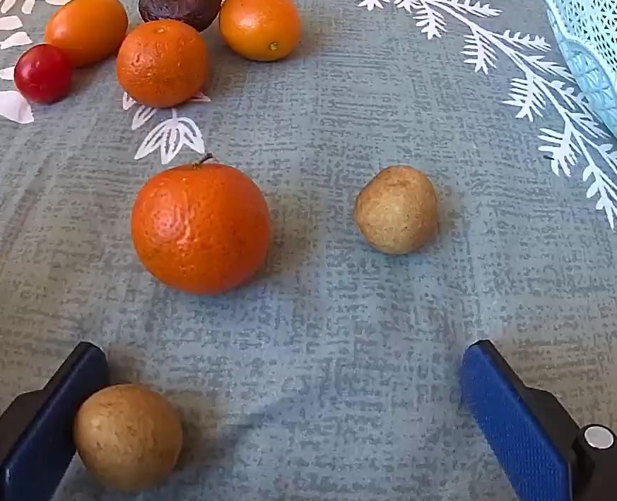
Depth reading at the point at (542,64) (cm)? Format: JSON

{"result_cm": 20.3}

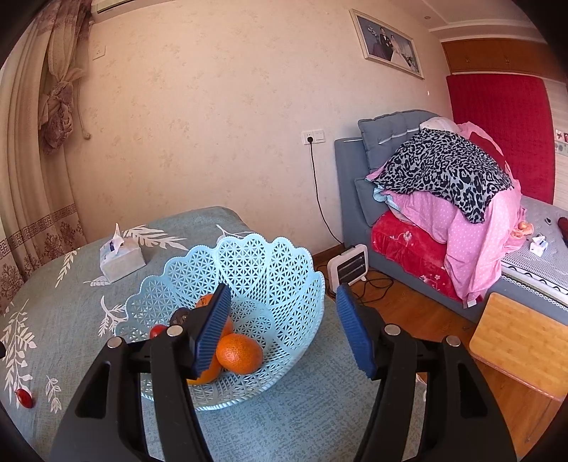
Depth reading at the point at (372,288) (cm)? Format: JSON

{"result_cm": 126.4}

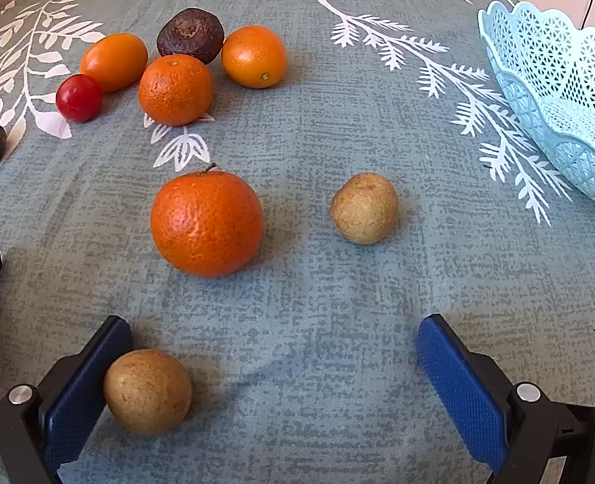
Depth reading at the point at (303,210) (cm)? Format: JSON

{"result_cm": 14.3}

